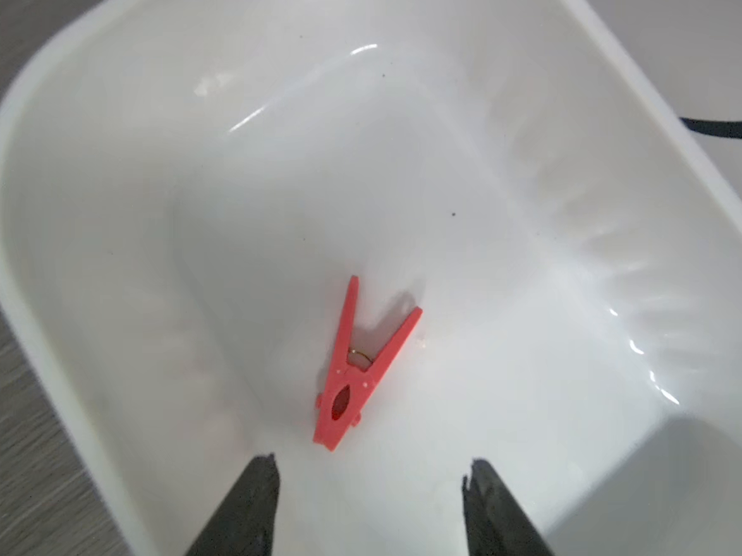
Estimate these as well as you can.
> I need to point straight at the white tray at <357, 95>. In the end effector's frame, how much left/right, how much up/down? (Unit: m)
You'd move 0.012 metres left and 0.060 metres up.
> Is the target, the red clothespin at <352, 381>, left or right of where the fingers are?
Left.
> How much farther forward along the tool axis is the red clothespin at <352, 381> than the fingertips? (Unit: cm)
Estimated 5.3 centimetres.
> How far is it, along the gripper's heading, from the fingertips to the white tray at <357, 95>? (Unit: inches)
Close to 4.3 inches.
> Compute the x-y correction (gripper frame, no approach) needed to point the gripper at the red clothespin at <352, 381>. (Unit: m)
Go 0.012 metres left and 0.024 metres down.
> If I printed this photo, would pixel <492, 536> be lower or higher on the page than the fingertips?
In the photo, pixel <492, 536> appears lower than the fingertips.
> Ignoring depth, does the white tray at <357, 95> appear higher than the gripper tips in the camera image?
Yes.
